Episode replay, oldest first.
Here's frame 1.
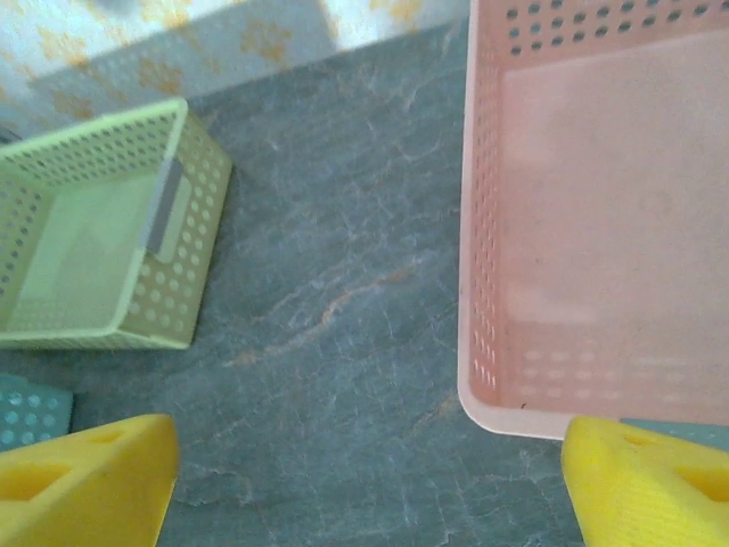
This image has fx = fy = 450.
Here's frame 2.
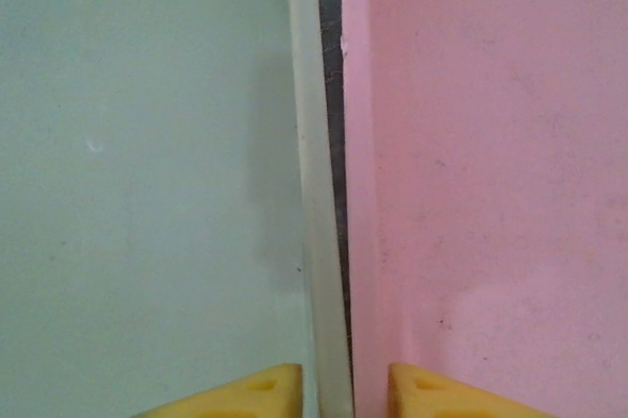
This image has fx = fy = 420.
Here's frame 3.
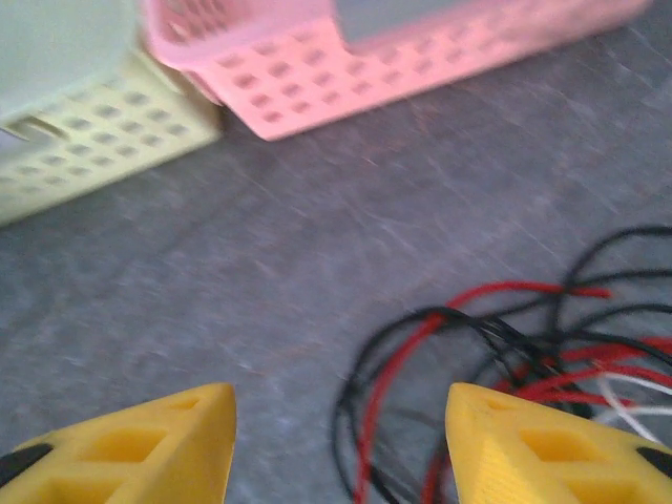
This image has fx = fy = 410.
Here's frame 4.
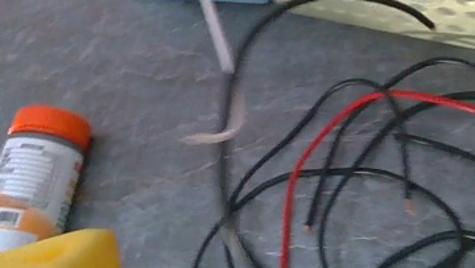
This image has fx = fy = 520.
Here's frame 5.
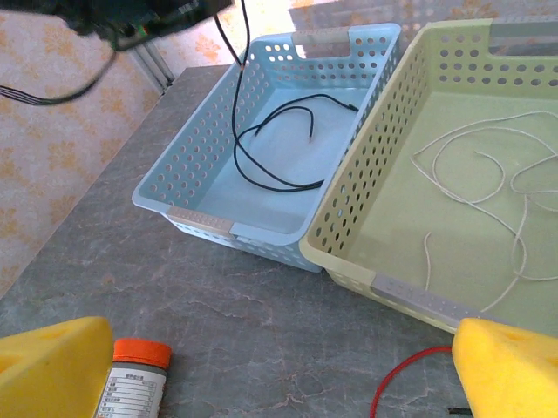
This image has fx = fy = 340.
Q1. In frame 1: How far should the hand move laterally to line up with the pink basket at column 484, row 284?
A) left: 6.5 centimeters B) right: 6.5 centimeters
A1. B) right: 6.5 centimeters

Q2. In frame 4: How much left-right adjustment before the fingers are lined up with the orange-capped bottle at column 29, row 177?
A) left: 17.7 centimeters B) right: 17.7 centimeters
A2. A) left: 17.7 centimeters

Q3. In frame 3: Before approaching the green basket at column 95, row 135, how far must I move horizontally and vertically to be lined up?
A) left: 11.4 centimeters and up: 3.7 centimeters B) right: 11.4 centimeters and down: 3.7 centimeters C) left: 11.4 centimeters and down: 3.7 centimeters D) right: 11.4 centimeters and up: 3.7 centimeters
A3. A) left: 11.4 centimeters and up: 3.7 centimeters

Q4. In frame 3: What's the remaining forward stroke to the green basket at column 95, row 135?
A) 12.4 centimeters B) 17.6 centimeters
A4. A) 12.4 centimeters

